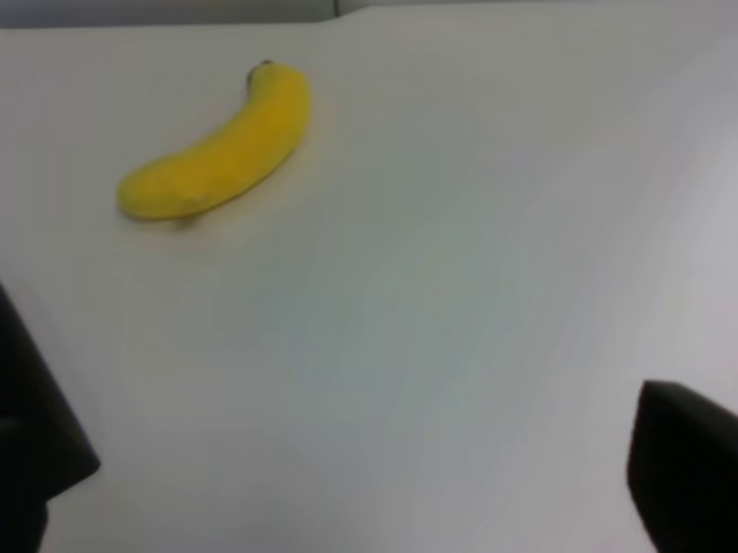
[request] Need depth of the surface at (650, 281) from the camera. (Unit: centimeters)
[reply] ~43.8cm.
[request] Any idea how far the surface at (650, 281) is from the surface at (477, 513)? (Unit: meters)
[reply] ~0.183m.
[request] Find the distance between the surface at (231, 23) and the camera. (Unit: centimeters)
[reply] ~64.5cm.
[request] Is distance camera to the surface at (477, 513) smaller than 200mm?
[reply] No.
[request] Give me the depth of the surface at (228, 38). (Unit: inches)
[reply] ~24.3in.
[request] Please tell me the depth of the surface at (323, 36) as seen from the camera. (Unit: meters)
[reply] ~0.612m.
